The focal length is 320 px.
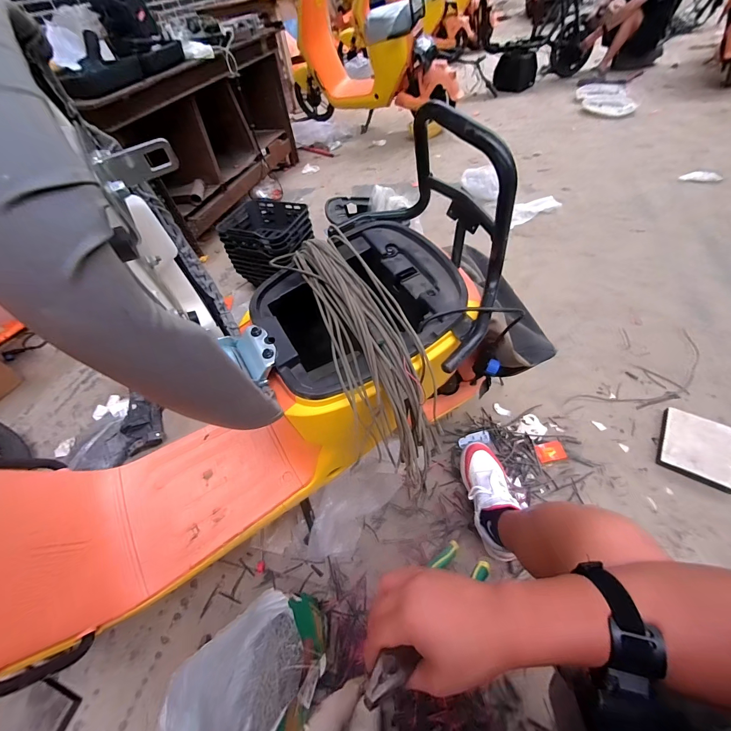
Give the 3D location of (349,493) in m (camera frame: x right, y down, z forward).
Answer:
(-0.044, 0.351, 0.882)

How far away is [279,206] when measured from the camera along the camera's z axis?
4.703ft

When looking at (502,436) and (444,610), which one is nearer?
(444,610)

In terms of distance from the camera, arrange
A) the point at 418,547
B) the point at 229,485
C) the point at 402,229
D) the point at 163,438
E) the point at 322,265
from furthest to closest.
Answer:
the point at 163,438 > the point at 418,547 > the point at 229,485 > the point at 402,229 > the point at 322,265

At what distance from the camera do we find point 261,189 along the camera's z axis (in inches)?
81.80

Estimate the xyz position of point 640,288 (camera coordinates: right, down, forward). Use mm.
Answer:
(1090, -303, 1271)

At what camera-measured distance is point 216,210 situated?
1.804m

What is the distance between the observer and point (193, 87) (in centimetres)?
150.7

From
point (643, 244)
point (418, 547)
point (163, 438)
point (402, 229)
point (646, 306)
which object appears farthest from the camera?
point (643, 244)

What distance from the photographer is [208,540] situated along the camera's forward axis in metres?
0.644

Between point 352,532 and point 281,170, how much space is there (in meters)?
2.490

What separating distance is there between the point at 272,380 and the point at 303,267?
17.6cm

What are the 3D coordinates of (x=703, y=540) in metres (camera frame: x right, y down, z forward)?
(0.778, 0.402, 0.739)

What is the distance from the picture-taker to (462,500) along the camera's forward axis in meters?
0.860

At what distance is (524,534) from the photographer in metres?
0.515

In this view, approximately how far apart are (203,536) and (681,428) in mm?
1219

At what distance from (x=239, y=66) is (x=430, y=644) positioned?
93.24 inches

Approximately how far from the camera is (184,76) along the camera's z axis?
145.4 cm

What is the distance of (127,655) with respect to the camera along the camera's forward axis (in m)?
0.734

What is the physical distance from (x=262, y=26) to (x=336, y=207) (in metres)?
1.599

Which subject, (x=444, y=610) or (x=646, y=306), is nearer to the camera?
(x=444, y=610)

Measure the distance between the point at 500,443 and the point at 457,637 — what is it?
2.434 feet

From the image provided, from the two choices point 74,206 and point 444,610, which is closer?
point 74,206
